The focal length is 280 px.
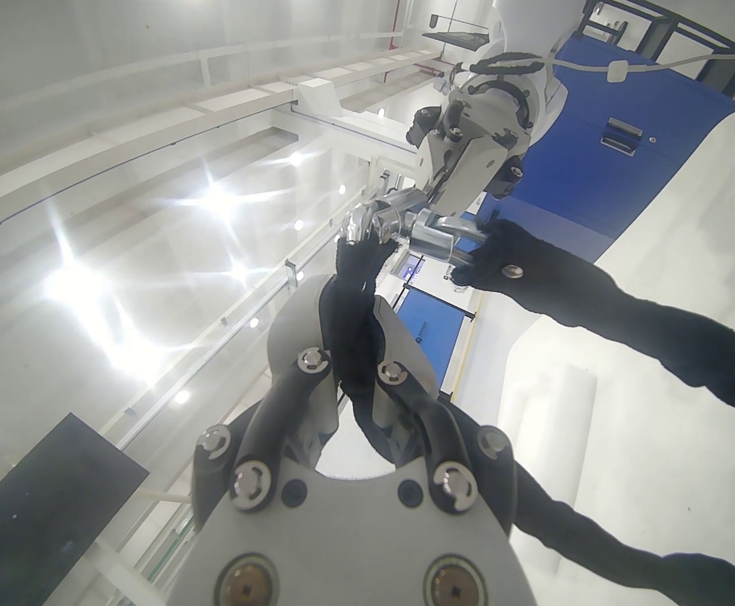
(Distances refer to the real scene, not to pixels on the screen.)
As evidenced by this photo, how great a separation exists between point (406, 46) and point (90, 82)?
6.29 meters

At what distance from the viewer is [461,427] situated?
0.256 ft

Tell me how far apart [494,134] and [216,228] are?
15.163 feet

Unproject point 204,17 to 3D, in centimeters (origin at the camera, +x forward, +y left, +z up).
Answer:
(310.9, 189.9, 358.6)

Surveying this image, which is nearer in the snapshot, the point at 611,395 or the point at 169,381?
the point at 611,395

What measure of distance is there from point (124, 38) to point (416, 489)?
4.69 meters

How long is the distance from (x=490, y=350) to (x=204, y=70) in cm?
509.8

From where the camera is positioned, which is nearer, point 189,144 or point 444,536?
point 444,536

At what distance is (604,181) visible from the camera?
31.43 inches

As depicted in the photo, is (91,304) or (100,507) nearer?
(100,507)

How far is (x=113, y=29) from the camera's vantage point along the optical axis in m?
2.51

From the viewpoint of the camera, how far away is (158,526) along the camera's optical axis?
11.896ft

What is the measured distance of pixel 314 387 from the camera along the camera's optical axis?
0.272ft

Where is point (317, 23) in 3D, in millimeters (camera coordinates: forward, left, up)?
(4277, 643, 4660)

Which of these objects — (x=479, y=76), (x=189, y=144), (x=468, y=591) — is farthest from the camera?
(x=189, y=144)

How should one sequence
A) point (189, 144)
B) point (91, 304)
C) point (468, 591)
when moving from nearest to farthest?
1. point (468, 591)
2. point (91, 304)
3. point (189, 144)

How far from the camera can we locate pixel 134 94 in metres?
3.06

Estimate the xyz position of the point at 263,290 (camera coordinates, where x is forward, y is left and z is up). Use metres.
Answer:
(4.893, 1.650, 0.253)

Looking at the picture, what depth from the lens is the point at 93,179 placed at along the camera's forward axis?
292.2 cm

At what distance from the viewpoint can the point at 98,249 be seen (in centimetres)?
305.2

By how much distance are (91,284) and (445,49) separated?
26.814ft

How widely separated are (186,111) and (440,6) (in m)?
5.25

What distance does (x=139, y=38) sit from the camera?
9.019 feet
